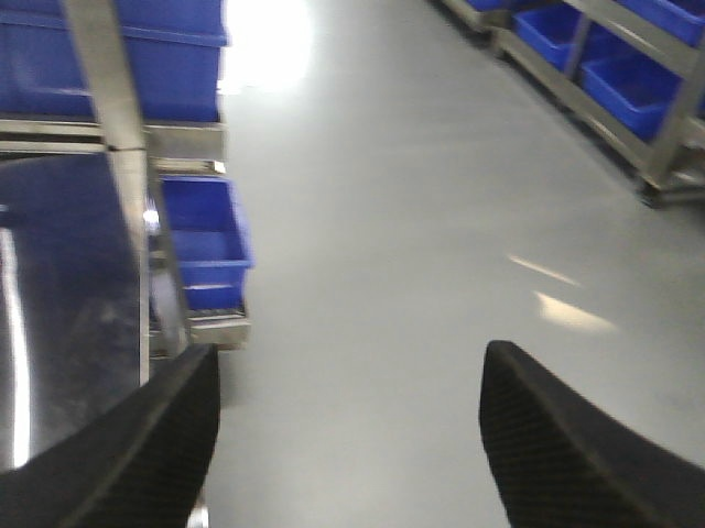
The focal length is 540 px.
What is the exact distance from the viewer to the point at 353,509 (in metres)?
1.25

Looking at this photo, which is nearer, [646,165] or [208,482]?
[208,482]

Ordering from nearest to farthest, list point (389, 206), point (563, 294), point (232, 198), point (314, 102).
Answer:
point (232, 198) → point (563, 294) → point (389, 206) → point (314, 102)

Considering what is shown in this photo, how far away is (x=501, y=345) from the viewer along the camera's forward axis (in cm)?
11.4

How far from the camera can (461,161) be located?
2.31m

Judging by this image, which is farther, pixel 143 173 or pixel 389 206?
pixel 389 206

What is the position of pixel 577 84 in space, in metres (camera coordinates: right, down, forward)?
(1.088, -0.783, 2.643)

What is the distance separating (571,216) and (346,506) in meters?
1.41

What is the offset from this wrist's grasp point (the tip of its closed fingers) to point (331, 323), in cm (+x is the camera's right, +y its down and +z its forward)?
(-6.3, 20.3, 149.9)

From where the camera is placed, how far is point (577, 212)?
2.14 metres

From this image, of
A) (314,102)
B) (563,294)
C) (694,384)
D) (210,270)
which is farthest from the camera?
(314,102)

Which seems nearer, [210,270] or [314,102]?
[210,270]

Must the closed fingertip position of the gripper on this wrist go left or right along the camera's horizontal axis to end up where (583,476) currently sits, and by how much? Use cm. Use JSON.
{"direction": "right", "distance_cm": 3.1}

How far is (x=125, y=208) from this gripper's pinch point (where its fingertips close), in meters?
0.75

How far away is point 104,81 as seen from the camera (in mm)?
799

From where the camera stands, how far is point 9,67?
0.84 metres

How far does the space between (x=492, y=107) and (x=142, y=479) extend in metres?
2.80

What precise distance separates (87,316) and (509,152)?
209.0 cm

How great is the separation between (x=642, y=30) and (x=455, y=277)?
1370 millimetres

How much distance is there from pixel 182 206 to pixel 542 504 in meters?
1.47

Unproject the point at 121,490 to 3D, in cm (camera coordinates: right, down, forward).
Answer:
(-3.0, 3.2, 7.1)

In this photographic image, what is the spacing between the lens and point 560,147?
97.05 inches

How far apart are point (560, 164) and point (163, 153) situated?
1893 millimetres

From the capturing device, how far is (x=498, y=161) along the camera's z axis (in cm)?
234.3

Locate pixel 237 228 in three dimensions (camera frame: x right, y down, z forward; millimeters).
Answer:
(-287, -44, 1362)

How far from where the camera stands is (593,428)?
83 mm

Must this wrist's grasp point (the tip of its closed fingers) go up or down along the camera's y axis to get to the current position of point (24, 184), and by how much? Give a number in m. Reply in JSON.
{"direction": "up", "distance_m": 0.123}
